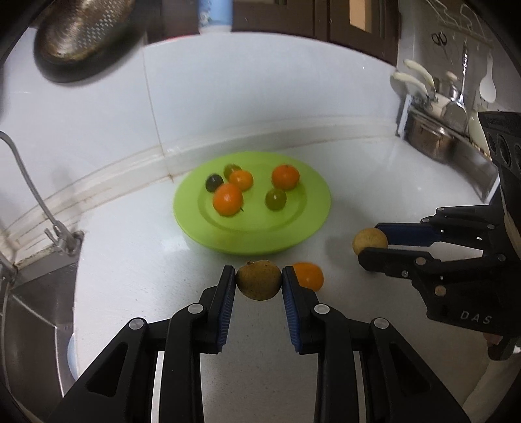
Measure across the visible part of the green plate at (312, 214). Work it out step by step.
True size ≈ 21.1 cm
Edges: (172, 201), (331, 205)
Size in the image = √((331 − 172)² + (205 − 201)²) = 159 px
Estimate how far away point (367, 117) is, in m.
0.45
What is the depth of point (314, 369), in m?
0.13
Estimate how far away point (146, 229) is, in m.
0.25
